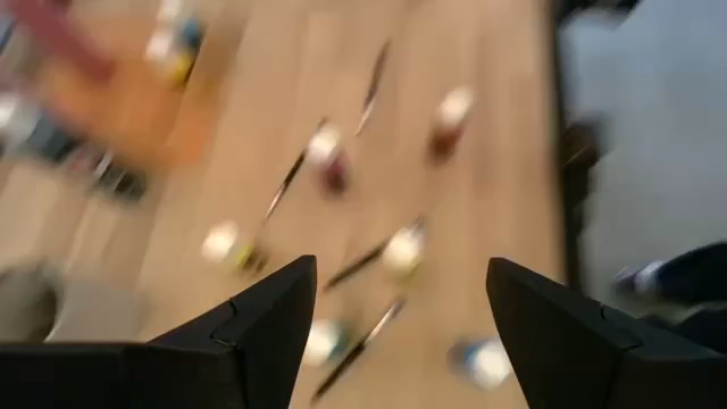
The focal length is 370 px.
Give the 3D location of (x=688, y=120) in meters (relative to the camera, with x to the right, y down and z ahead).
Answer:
(1.188, -0.322, 1.342)

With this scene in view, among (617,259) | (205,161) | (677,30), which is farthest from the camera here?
(677,30)

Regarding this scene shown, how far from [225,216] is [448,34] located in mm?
391

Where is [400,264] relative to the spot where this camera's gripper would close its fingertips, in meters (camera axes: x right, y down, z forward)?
(0.019, 0.029, 0.208)

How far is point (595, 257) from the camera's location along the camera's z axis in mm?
1204

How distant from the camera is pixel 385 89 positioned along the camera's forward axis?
0.493 metres

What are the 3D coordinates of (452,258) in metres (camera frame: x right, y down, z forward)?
(0.096, 0.056, 0.414)

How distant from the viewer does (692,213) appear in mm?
1231

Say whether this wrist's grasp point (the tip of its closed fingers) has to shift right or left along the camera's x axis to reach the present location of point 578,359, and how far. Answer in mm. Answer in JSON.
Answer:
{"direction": "right", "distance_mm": 29}

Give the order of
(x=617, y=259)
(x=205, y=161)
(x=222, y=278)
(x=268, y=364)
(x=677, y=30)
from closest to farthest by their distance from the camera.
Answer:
1. (x=268, y=364)
2. (x=222, y=278)
3. (x=205, y=161)
4. (x=617, y=259)
5. (x=677, y=30)

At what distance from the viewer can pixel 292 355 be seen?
0.085 meters

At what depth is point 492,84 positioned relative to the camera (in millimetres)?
488

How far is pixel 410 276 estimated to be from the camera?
409 mm

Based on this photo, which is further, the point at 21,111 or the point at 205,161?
the point at 205,161

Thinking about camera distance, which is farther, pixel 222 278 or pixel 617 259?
pixel 617 259

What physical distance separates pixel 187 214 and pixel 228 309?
421 mm

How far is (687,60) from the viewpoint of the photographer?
4.692 feet

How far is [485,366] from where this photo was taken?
0.943 feet

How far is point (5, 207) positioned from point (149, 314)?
24.8 cm

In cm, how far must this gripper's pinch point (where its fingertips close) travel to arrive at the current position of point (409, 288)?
30.6

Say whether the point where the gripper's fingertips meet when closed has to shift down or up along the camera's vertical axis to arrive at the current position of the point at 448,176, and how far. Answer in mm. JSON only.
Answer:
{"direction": "up", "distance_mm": 57}

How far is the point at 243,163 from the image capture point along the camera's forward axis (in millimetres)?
465

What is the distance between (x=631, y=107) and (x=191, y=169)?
5.109 feet

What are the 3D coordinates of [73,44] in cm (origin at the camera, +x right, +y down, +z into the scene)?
(-37.0, -20.6, 45.8)

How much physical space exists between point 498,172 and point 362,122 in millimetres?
181

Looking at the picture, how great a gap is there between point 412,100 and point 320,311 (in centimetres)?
29.0

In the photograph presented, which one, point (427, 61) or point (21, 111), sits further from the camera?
point (427, 61)
